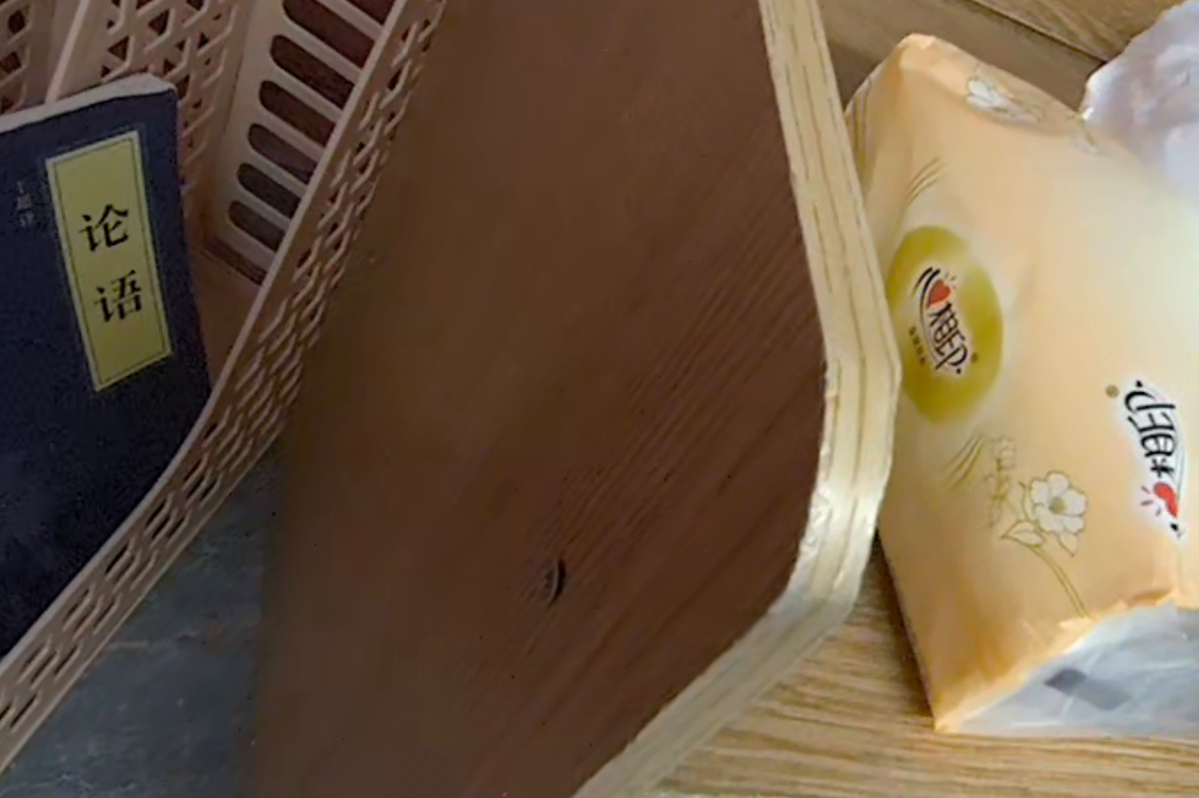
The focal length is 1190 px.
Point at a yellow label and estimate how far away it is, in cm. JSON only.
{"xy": [101, 198], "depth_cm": 39.5}
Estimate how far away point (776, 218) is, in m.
0.155
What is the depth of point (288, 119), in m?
0.504
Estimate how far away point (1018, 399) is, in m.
0.212
